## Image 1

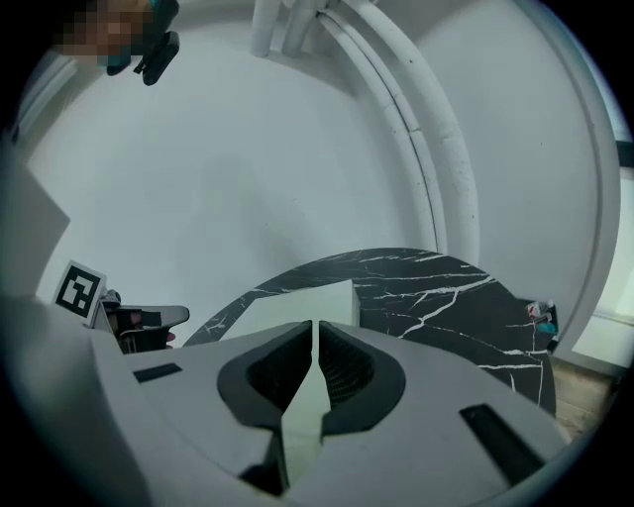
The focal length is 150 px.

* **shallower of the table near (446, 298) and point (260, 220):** the table near (446, 298)
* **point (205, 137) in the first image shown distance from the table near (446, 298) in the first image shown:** 940 millimetres
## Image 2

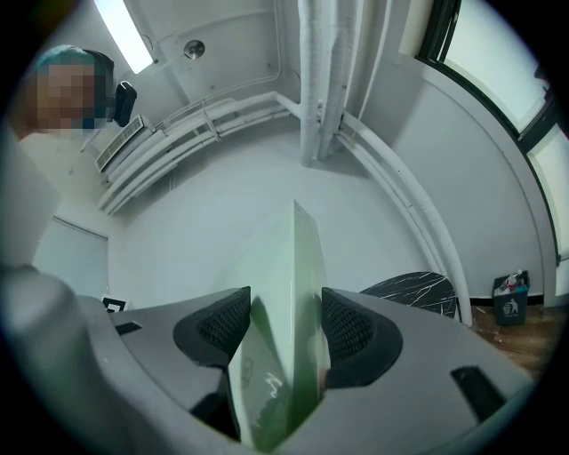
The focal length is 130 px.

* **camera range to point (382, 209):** 1116 millimetres
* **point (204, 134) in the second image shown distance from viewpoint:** 1144 millimetres
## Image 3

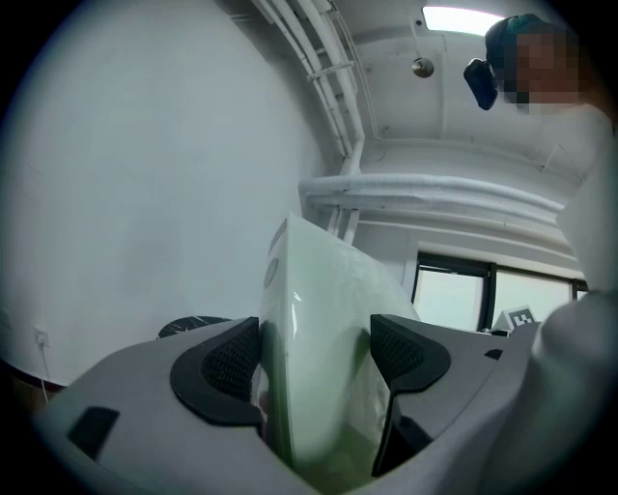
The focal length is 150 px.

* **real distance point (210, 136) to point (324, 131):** 1472 millimetres
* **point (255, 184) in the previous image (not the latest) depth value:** 1283 millimetres
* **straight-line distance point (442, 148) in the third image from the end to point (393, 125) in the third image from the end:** 212 millimetres
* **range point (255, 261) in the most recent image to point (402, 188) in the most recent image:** 1210 millimetres
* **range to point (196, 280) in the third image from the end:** 522 millimetres
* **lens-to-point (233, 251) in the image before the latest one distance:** 1084 millimetres
